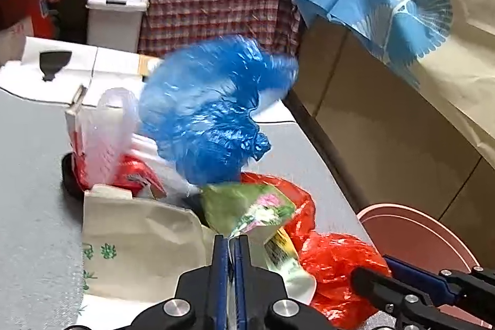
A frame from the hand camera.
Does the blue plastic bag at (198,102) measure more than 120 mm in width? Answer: no
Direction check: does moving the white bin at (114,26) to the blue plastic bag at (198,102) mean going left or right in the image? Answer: right
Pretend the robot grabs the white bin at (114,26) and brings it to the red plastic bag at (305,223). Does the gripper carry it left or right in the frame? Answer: right
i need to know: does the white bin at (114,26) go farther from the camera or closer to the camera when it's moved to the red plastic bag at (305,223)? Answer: closer
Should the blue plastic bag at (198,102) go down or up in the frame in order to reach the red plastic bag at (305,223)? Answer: down
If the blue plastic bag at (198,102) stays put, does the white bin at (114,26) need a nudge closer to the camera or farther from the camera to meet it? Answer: closer
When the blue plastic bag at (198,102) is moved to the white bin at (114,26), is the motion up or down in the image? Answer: up
